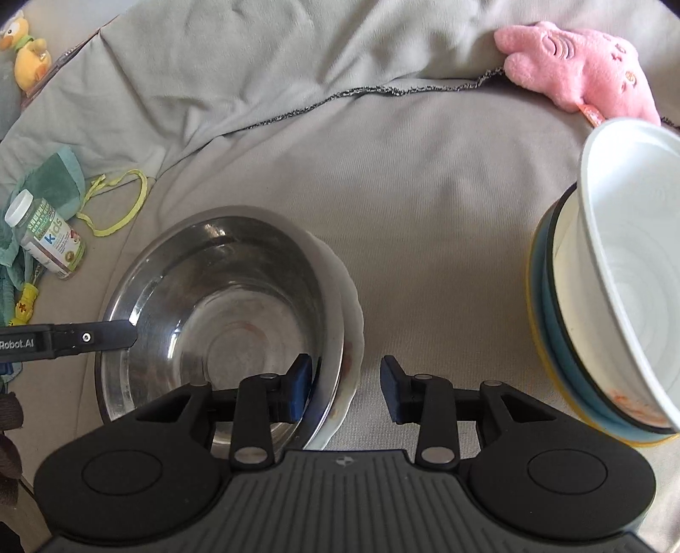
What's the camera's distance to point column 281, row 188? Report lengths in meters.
0.301 metres
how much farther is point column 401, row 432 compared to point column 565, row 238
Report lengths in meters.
0.060 metres
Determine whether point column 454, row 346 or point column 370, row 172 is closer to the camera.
point column 454, row 346
